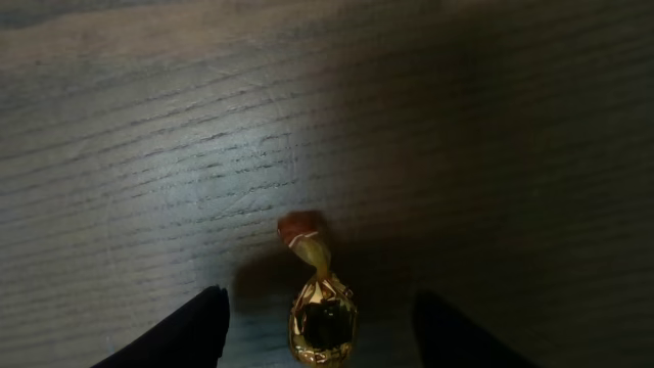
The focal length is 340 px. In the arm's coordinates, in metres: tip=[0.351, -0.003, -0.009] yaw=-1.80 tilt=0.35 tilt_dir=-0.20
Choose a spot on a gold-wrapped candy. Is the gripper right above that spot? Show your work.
Gold-wrapped candy: pixel (323, 311)
Spot straight below the gripper: (326, 286)
Gap right in the image ≈ 0.000 m
Gap up in the image ≈ 0.000 m
Image right, in the arm's axes = (cos(yaw), sin(yaw)) = (cos(-1.80), sin(-1.80)) = (-0.227, -0.974)
Image up, in the arm's axes = (-sin(yaw), cos(yaw)) = (0.974, -0.227)
Move = gap right × image right + gap up × image up = 0.000 × (-0.227, -0.974) + 0.000 × (0.974, -0.227) = (0.000, 0.000) m
Goal = tip + move = (0.351, -0.003) + (0.000, 0.000) = (0.351, -0.003) m
Length of the move = √(0.000² + 0.000²) = 0.000 m
Lined up (within 0.02 m)? 0.000 < 0.02, so yes
